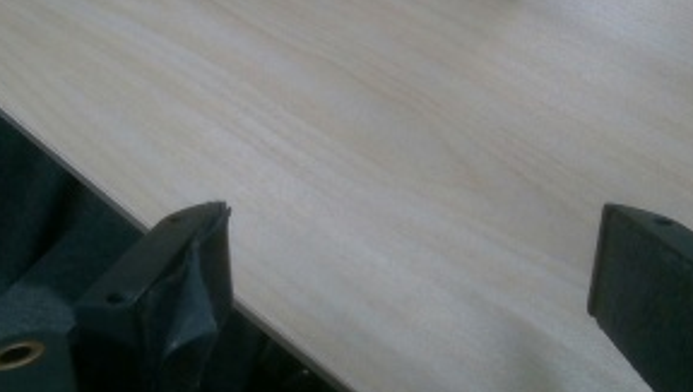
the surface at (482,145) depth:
14.8 centimetres
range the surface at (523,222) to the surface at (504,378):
4.1 centimetres
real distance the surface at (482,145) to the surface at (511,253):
3.4 centimetres
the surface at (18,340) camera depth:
6.4 centimetres
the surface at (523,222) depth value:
13.5 centimetres
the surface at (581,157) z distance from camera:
14.4 centimetres
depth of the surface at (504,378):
11.6 centimetres
